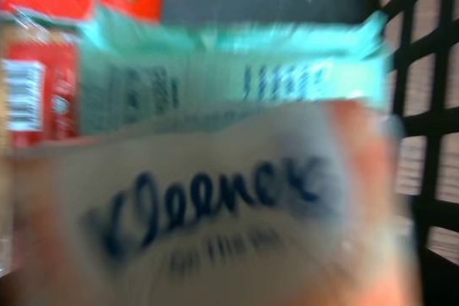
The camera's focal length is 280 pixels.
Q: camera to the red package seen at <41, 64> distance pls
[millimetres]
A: 127
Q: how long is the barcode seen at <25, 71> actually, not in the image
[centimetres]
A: 3.2
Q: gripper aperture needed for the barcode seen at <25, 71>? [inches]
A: 0.6
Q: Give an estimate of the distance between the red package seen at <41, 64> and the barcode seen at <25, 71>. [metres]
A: 0.008
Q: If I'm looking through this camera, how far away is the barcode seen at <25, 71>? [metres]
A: 0.126
